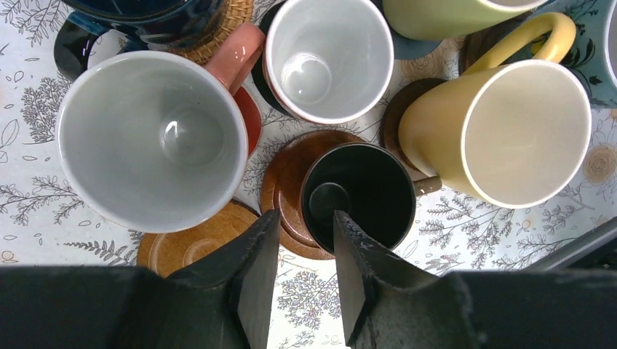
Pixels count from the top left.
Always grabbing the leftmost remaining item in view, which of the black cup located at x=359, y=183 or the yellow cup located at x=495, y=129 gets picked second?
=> the yellow cup
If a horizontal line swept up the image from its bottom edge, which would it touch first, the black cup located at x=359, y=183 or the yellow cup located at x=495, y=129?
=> the black cup
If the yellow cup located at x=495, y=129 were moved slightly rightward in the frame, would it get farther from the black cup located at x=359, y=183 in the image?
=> yes
